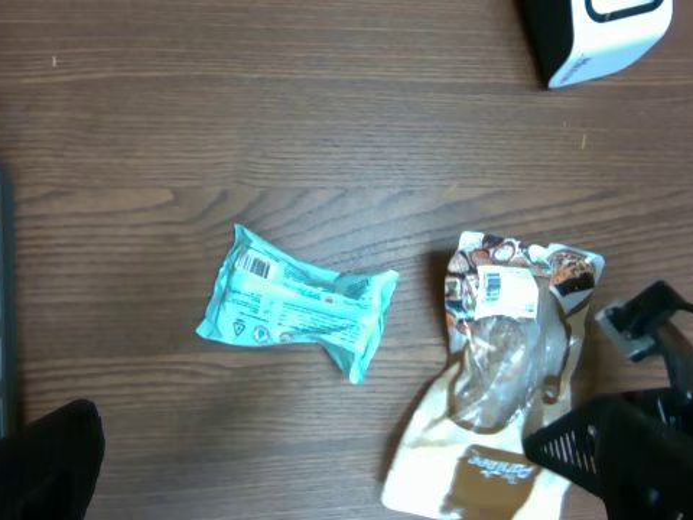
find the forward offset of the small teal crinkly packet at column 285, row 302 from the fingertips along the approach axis 21.1 centimeters.
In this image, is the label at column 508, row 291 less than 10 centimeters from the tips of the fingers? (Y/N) N
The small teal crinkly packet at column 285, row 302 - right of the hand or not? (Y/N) N
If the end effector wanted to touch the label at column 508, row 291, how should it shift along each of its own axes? 12.6 centimeters to the right, 10.4 centimeters down and 23.9 centimeters forward.
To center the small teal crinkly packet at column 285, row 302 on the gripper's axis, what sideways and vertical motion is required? 4.0 centimeters to the left and 9.8 centimeters down.
